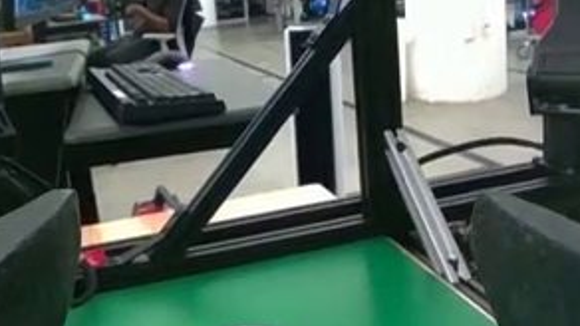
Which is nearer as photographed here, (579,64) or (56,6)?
(579,64)

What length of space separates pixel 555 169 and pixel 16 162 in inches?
21.96

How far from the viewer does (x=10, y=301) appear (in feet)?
0.254

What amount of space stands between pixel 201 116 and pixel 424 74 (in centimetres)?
336.0

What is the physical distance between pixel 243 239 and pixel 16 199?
210mm

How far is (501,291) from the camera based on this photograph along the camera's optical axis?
0.337ft

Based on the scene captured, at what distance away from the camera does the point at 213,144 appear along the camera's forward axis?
0.941m

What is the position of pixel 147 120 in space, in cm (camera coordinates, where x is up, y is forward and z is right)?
(6.2, 91.8, -20.7)

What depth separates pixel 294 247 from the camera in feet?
2.044

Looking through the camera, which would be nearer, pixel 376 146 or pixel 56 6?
pixel 376 146

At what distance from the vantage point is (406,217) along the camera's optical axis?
0.630 m

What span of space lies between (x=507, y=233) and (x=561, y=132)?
0.669 meters

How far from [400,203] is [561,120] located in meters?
0.218

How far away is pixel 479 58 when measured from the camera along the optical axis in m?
4.109

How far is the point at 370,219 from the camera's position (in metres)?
0.644

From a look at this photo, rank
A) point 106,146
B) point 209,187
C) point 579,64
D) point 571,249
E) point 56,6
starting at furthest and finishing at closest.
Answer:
point 56,6 > point 106,146 > point 579,64 > point 209,187 > point 571,249

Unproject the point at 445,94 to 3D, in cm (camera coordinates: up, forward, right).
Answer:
(44.1, 417.0, 97.2)

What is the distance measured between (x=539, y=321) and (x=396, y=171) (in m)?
0.524

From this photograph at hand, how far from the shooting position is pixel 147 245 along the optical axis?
0.589m

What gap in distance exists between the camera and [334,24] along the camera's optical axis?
0.583 metres

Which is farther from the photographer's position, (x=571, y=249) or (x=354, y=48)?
(x=354, y=48)

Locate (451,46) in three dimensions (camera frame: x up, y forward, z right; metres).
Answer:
(0.726, 4.060, 0.990)

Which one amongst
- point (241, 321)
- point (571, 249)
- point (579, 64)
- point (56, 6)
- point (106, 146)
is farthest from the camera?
point (56, 6)
